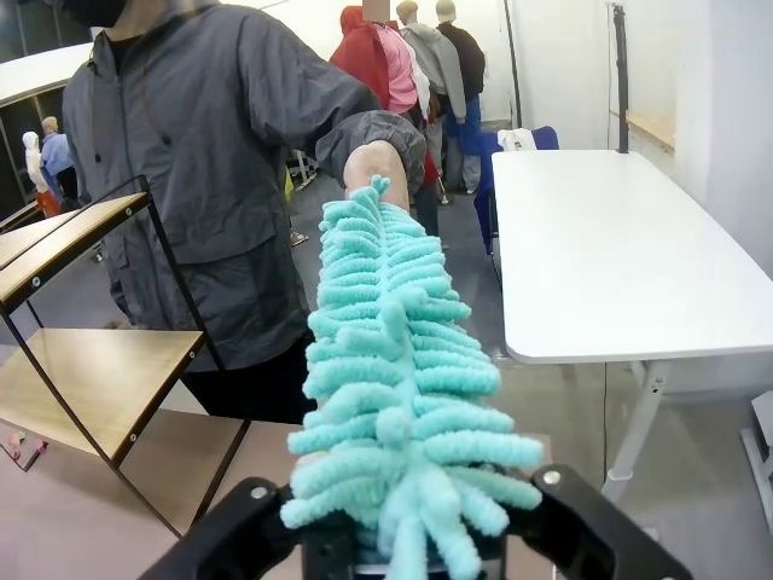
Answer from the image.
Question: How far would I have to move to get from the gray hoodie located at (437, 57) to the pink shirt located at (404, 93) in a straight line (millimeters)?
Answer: 879 mm.

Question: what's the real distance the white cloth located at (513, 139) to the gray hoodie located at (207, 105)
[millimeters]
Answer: 1939 mm.

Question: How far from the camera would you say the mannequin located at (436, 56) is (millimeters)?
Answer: 2636 mm.

